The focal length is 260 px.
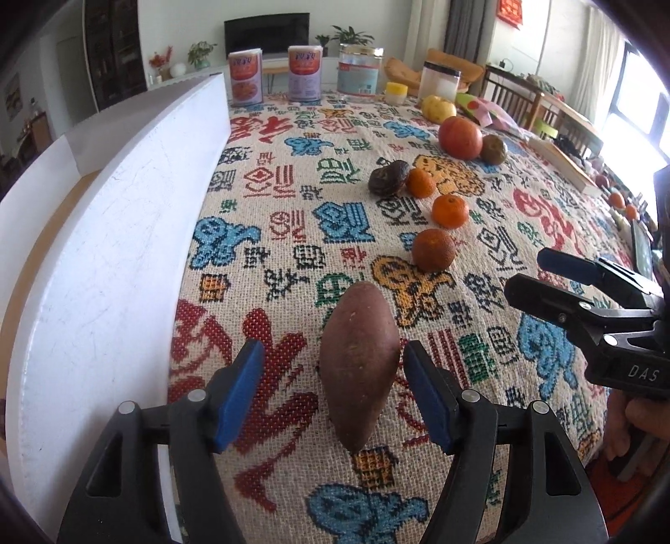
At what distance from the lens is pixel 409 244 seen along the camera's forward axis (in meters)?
0.197

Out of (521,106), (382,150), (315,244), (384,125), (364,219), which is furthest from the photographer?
(521,106)

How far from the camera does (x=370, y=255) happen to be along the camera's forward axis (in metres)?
0.187

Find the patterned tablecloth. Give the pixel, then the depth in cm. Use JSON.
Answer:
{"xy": [292, 175], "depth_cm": 24.7}

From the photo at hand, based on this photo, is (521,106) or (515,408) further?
(521,106)

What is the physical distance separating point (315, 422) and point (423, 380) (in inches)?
2.55

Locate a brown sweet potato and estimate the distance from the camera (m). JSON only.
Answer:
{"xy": [358, 368], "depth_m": 0.105}

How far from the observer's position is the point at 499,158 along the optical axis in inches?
11.55

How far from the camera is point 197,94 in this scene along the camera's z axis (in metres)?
0.169

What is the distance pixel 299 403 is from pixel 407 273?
0.374 feet

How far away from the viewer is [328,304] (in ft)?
0.531

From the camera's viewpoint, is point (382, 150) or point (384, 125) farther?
point (384, 125)

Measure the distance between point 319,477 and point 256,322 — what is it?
0.319ft

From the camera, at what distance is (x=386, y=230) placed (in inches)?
8.08

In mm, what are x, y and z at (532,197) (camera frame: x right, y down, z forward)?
(289, -115, 276)

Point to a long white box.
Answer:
(104, 251)

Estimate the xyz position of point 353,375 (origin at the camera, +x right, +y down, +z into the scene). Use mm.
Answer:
(9, 42, 104)

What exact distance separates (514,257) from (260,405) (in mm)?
240

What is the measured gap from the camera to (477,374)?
0.440 feet

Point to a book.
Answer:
[561,160]

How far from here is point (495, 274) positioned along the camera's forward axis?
183 millimetres
